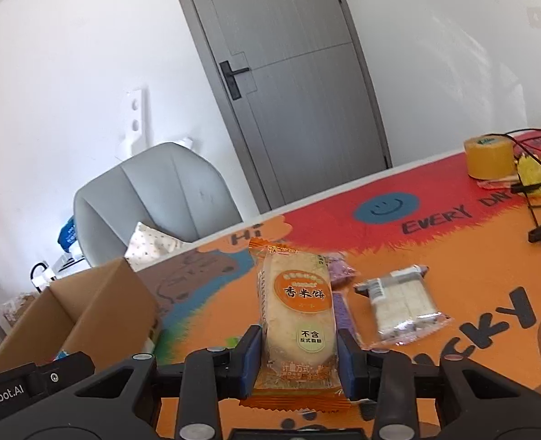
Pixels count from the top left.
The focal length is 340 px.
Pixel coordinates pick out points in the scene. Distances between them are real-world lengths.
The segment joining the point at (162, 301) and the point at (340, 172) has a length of 1717 millimetres.
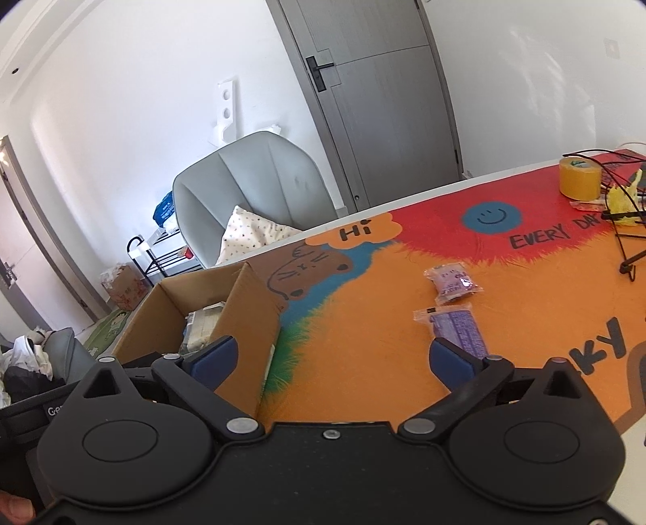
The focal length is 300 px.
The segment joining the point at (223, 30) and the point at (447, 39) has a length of 1280 millimetres.
